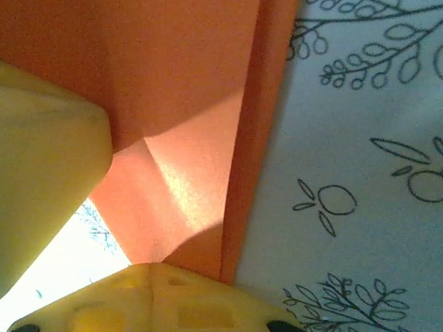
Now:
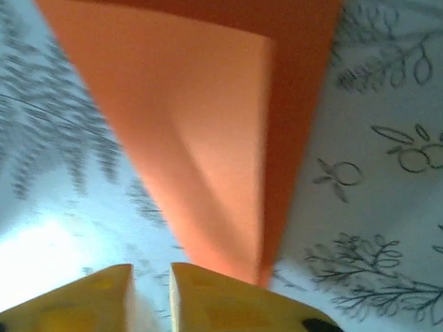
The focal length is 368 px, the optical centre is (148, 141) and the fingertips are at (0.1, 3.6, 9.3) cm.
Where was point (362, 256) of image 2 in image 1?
[356, 304]
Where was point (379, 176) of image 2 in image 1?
[381, 205]
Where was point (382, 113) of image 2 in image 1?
[387, 121]
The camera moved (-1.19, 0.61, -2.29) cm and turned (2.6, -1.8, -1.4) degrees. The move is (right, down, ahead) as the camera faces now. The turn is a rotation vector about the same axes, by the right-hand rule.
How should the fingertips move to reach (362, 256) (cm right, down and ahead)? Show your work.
In image 1: (356, 304)
Lens distortion: small
Without the rotation = (356, 304) rotated by (-2.6, 1.8, 1.4) degrees = (372, 333)
Disparity in y = 333 - 256 = 77 px
Pixels from centre = 333 - 141 = 192 px
Depth = (focal length * move down - pixels from centre * move ahead) / disparity = (368 * 0.61 - 192 * (-2.29)) / 77 = (224.48 - (-439.68)) / 77 = 664.16 / 77 = 8.6 cm
Right of the camera = (x - centre x) * depth / focal length = (362 - 148) * 8.6 / 368 = 5.0 cm
Down from the camera = (y - centre y) * depth / focal length = (256 - 141) * 8.6 / 368 = 2.7 cm
From the fingertips = (right, down, depth) - fingertips = (5.0, 2.7, 8.6) - (0.1, 3.6, 9.3) = (4.9, -0.9, -0.7) cm
If I closed now, would that point be between the fingertips? maybe
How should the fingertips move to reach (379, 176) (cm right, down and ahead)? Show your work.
In image 1: (381, 205)
Lens distortion: small
Without the rotation = (381, 205) rotated by (-2.6, 1.8, 1.4) degrees = (398, 230)
Disparity in y = 230 - 176 = 54 px
Pixels from centre = 230 - 141 = 89 px
Depth = (focal length * move down - pixels from centre * move ahead) / disparity = (368 * 0.61 - 89 * (-2.29)) / 54 = (224.48 - (-203.81)) / 54 = 428.29 / 54 = 7.9 cm
Right of the camera = (x - centre x) * depth / focal length = (379 - 148) * 7.9 / 368 = 5.0 cm
Down from the camera = (y - centre y) * depth / focal length = (176 - 141) * 7.9 / 368 = 0.8 cm
From the fingertips = (right, down, depth) - fingertips = (5.0, 0.8, 7.9) - (0.1, 3.6, 9.3) = (4.9, -2.8, -1.4) cm
If I closed now, would that point be between the fingertips? no
